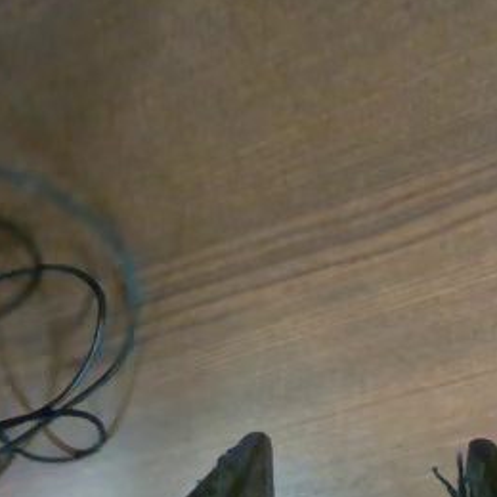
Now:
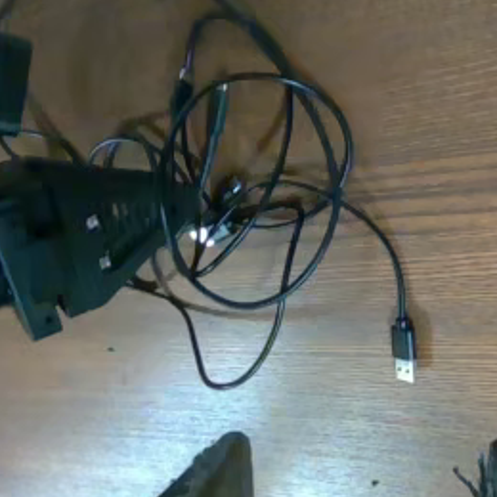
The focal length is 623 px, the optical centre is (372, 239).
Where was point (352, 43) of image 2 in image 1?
[103, 153]
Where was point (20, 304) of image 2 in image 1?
moved
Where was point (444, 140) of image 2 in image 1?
[212, 227]
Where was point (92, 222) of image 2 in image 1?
moved
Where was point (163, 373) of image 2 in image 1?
out of view
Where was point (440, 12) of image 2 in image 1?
[178, 111]
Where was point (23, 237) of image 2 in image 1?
moved
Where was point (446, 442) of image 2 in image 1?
out of view
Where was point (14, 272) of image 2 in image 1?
moved
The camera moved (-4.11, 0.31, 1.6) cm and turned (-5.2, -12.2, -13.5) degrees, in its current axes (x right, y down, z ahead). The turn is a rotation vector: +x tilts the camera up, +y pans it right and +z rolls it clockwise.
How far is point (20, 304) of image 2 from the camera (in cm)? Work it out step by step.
Same point in image 1: it moved, so can't triangulate
Depth by eye: about 26.6 cm
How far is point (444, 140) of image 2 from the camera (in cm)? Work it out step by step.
Same point in image 1: (212, 227)
Lens distortion: small
Without the rotation = (212, 227) rotated by (5.2, 12.2, 13.5) degrees = (360, 151)
Parallax in x = 360 - 444 = -84 px
Pixels from centre = 360 - 372 = -12 px
Depth = (focal length * move right - pixels from centre * move ahead) / parallax = (623 * (-4.11) - (-12) * 1.6) / (-84) = (-2560.53 - (-19.2)) / (-84) = -2541.33 / (-84) = 30.3 cm
